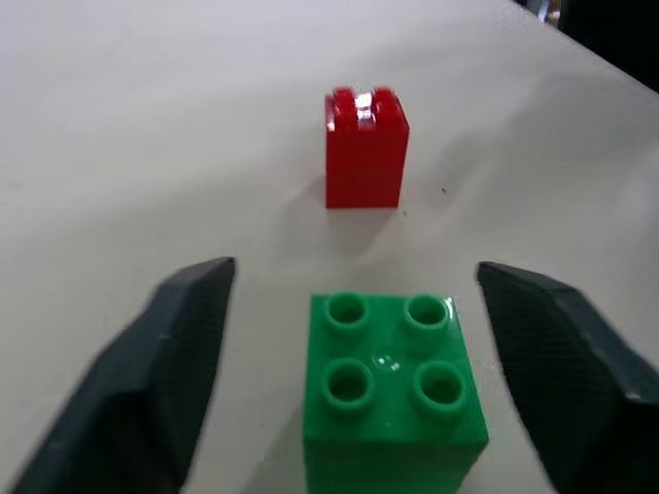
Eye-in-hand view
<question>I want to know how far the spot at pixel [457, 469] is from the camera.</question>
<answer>Estimated at 8.3 centimeters.</answer>
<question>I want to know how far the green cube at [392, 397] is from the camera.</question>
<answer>Estimated at 7.7 centimeters.</answer>
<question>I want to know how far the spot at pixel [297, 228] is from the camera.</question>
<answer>Estimated at 16.6 centimeters.</answer>
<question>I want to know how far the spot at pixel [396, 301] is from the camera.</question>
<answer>Estimated at 9.1 centimeters.</answer>
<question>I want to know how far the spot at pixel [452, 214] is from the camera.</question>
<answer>Estimated at 17.0 centimeters.</answer>
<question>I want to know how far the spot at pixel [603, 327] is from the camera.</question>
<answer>Estimated at 6.8 centimeters.</answer>
